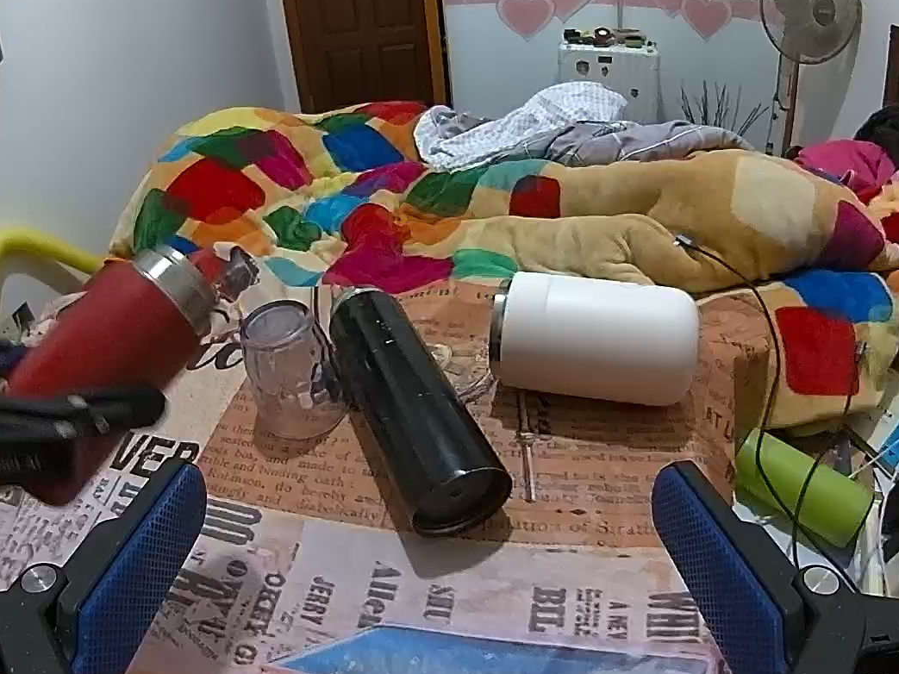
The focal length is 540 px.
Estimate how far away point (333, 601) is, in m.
0.277
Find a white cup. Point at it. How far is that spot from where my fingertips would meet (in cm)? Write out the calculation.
Where the fingertips would meet: pixel (428, 465), depth ≈ 12.9 cm
White cup: pixel (596, 342), depth ≈ 32.6 cm
Ahead = object depth − fingertip depth = 32.6 − 12.9 = 19.7 cm
Right of the fingertips ≈ 10.9 cm
Down from the fingertips ≈ -2.1 cm
Total distance = √(ahead² + right² + down²) = √(19.7² + 10.9² + (-2.1)²) = 22.6 cm
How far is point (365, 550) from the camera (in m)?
0.303
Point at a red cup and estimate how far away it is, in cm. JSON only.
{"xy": [114, 333], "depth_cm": 19.3}
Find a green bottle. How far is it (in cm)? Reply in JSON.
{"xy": [803, 489], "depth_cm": 39.3}
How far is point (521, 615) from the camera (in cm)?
25.7
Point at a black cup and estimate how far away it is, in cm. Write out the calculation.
Location: (415, 412)
Edge pixels: (371, 437), (452, 385)
Apparent size = √((452 − 371)² + (437 − 385)²) = 96 px
Actual size ≈ 5.9 cm
Distance = focal length × actual size / apparent size = 540 × 5.9 / 96 = 33.2 cm
